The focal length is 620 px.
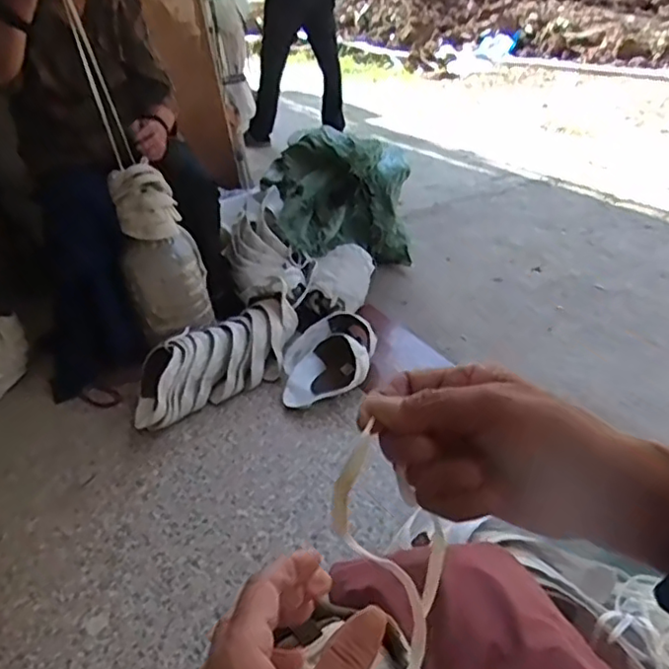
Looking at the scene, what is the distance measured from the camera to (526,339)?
1537mm

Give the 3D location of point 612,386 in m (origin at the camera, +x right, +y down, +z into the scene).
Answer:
(0.628, 0.117, 1.402)

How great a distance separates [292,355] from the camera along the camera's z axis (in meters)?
1.44

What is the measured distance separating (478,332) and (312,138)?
0.86 meters

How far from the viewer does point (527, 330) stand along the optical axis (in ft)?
5.15

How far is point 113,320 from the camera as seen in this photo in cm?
152.5

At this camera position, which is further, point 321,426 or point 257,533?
point 321,426

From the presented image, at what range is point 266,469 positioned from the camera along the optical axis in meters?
1.22

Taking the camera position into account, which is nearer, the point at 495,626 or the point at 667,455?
the point at 667,455

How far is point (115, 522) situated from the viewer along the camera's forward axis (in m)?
1.15

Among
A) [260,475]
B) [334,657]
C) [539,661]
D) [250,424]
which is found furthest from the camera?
[250,424]

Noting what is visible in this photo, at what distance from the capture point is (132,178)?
4.649ft

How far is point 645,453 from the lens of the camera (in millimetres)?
283

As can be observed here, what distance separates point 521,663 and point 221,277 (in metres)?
1.39

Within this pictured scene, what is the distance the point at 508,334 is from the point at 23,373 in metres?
1.24

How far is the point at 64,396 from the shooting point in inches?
59.75

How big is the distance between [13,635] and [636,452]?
1032mm

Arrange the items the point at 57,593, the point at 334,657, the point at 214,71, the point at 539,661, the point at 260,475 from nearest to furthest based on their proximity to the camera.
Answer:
the point at 334,657 → the point at 539,661 → the point at 57,593 → the point at 260,475 → the point at 214,71

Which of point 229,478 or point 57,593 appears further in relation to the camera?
point 229,478

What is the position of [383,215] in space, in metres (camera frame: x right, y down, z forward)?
(0.147, -0.359, 1.870)

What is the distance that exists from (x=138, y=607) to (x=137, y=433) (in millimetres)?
438

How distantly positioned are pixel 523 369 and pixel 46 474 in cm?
108.8

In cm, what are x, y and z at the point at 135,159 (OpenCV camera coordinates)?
(-47.2, -41.6, 147.1)
